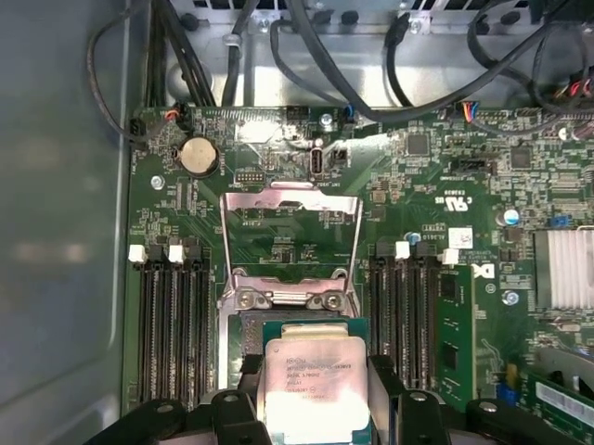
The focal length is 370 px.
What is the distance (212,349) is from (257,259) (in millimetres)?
54

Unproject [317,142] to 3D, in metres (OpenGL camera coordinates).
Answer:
(0.012, 0.045, -0.196)

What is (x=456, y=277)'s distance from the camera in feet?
0.582

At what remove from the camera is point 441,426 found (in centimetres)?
9.1

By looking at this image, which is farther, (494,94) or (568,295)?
(494,94)

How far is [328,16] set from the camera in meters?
0.222

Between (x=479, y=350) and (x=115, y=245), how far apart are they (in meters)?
0.204

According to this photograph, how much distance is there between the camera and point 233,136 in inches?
8.20

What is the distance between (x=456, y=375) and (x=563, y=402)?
42mm

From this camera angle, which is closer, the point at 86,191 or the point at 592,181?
the point at 86,191

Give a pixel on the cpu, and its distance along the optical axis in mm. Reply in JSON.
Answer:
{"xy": [315, 384], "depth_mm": 153}

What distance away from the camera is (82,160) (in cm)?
16.6

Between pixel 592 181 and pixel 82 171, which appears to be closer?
pixel 82 171

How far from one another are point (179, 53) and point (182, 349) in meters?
0.173

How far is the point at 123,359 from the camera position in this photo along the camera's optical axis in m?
0.197

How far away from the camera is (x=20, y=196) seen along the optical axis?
0.127m

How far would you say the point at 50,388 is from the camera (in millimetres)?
145

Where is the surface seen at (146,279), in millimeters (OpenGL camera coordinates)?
(-80, -29, -198)
